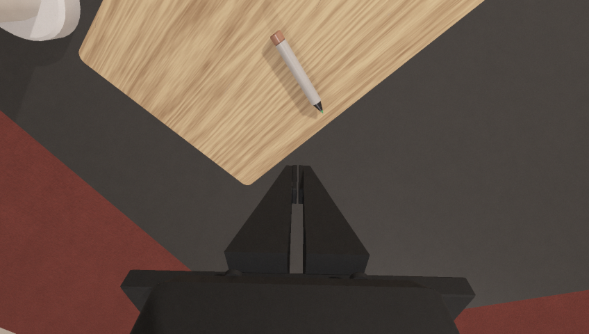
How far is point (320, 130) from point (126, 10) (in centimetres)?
22.6

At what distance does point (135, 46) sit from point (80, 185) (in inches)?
68.43

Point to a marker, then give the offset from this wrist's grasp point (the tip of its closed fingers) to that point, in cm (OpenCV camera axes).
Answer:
(296, 69), offset (0.1, -10.0, 10.8)

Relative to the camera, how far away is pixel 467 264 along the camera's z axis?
17.00 inches

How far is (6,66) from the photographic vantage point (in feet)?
0.855

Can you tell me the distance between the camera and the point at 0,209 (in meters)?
1.660

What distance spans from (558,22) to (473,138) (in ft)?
0.402

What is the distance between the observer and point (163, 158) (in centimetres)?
32.3

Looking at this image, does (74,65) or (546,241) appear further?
(546,241)

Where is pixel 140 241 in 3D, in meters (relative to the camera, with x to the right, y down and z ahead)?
(-1.158, 0.562, 1.807)

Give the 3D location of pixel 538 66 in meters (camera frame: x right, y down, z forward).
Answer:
(0.246, -0.101, 0.242)

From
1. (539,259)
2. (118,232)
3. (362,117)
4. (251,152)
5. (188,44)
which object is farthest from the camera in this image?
(118,232)

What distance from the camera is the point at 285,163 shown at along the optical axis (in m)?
0.320

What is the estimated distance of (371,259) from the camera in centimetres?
43.4

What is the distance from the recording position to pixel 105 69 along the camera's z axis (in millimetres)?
259

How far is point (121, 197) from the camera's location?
1.206 ft

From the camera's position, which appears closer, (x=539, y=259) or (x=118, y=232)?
(x=539, y=259)

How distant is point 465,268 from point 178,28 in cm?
56.8
